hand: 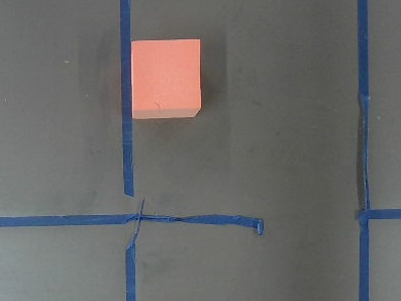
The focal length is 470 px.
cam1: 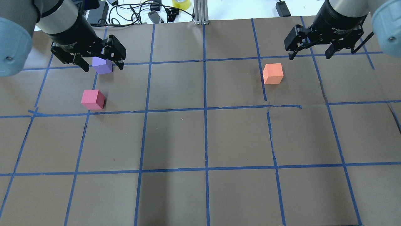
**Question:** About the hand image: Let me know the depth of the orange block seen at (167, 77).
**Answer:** Its depth is about 414 mm.

